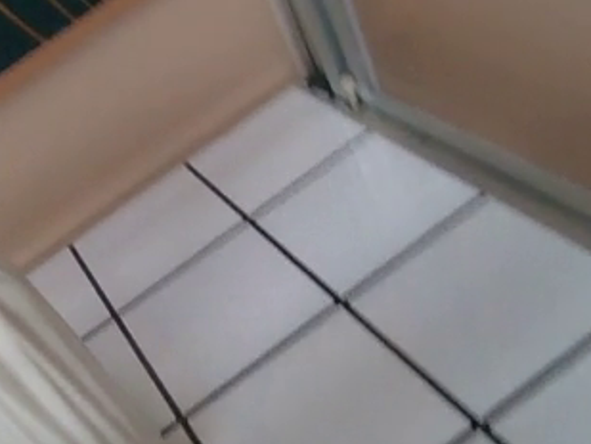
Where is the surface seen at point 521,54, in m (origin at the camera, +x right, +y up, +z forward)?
(0.115, 0.086, 0.422)

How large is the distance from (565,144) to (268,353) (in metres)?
0.192

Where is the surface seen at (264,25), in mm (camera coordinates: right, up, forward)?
(-24, 144, 573)

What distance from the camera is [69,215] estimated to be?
0.541 m

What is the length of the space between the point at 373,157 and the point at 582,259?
0.473ft

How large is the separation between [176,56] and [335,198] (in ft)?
0.583

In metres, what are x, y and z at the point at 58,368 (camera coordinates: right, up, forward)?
(-0.082, -0.051, 0.251)

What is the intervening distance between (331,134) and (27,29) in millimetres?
209

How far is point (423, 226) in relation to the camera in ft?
1.341

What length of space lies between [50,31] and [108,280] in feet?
0.557

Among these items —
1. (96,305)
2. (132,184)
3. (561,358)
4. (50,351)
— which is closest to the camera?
(50,351)

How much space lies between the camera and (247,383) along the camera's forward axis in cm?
37.0

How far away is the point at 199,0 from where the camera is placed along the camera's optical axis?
21.22 inches

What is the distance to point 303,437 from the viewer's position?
0.336 m

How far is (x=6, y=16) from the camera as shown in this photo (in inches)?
18.57

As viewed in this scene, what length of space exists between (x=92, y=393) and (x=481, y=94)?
0.988 ft

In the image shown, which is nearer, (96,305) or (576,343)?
(576,343)

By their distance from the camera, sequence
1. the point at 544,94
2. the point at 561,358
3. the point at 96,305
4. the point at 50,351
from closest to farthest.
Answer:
the point at 50,351 → the point at 561,358 → the point at 544,94 → the point at 96,305

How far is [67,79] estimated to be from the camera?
0.509 meters

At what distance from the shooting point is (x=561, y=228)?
377mm

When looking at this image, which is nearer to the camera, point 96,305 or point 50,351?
point 50,351

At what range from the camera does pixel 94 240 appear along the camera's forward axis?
1.662ft

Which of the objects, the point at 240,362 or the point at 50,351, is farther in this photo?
the point at 240,362
